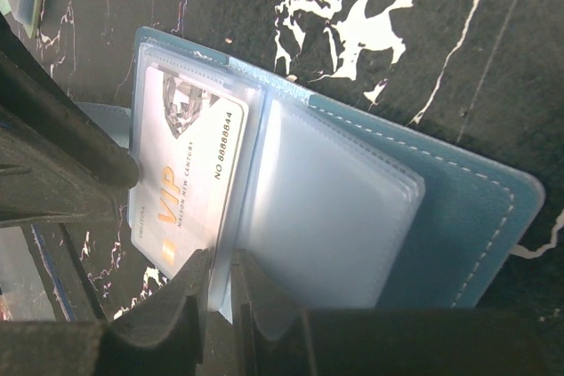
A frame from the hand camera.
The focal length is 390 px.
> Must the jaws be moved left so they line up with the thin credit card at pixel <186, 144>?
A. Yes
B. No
A
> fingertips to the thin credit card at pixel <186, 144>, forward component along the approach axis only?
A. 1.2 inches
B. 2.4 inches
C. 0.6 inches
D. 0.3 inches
A
